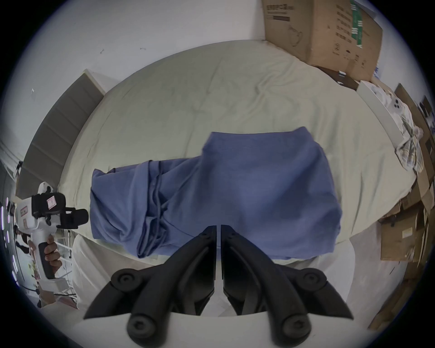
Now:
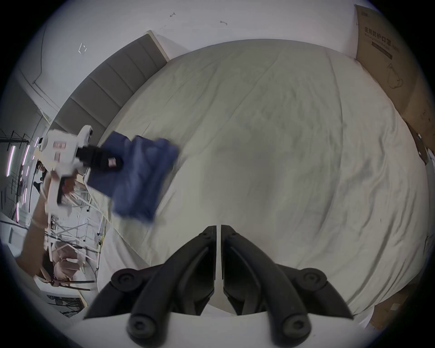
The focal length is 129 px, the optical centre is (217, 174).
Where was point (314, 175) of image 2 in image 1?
[175, 137]
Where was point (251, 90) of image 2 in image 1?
[147, 102]
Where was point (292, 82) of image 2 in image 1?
[176, 84]
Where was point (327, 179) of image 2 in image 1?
[185, 135]
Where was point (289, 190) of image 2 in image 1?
[157, 153]
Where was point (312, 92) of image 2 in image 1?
[189, 84]
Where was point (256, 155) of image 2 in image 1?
[141, 142]
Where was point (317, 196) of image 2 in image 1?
[176, 148]
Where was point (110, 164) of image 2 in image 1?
moved
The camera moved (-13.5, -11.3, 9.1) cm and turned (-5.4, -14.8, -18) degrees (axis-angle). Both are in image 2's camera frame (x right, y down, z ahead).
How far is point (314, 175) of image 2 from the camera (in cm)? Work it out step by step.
In image 1: (175, 137)
Lens distortion: too large to triangulate
Depth by eye: about 15.5 cm
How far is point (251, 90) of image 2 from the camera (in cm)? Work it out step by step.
In image 1: (147, 102)
Lens distortion: too large to triangulate
Depth by eye: about 26.2 cm
